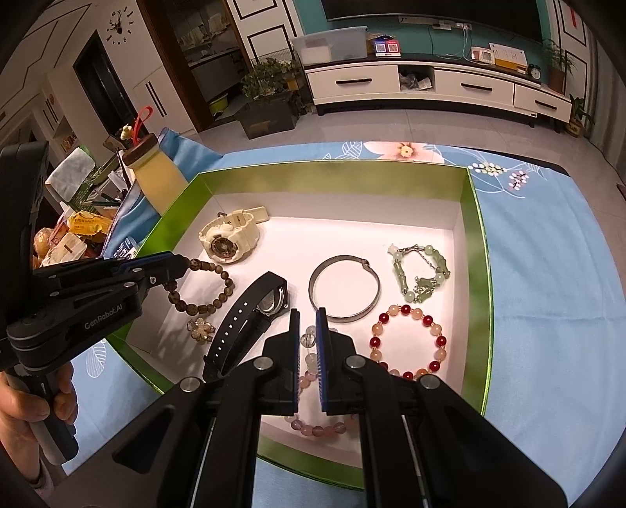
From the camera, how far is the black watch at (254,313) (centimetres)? Approximately 18 centimetres
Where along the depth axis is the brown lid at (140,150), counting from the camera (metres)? Approximately 0.25 metres
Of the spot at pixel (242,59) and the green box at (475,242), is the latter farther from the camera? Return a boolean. False
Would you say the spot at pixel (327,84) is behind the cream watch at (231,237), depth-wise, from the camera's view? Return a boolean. True
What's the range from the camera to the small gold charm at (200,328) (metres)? Approximately 0.19 metres
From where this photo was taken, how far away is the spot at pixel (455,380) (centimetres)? Approximately 11 centimetres
